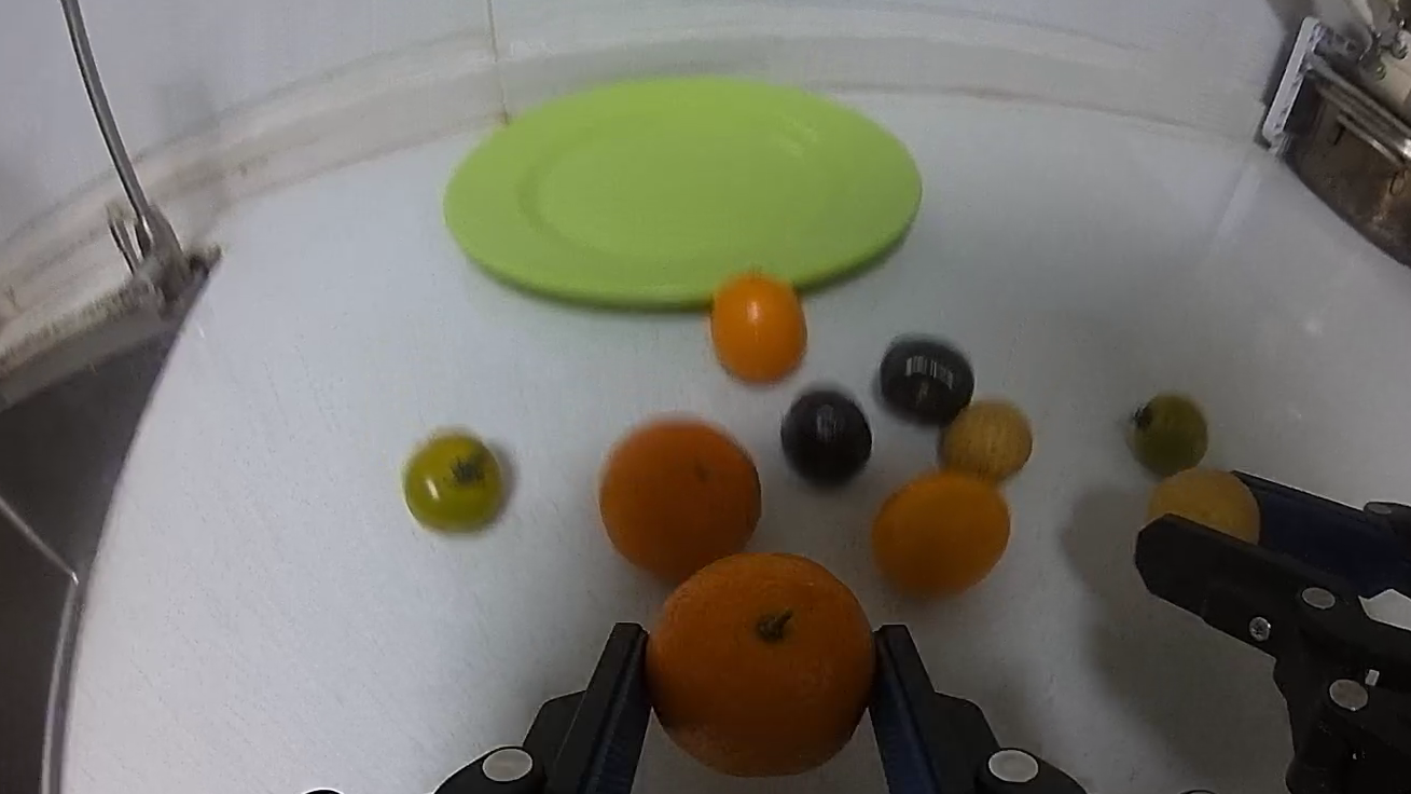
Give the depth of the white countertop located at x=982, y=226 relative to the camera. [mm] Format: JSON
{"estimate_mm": 288}
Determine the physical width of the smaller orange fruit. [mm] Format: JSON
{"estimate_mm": 30}
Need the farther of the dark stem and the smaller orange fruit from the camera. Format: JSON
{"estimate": "smaller orange fruit"}
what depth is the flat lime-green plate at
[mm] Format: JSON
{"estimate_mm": 282}
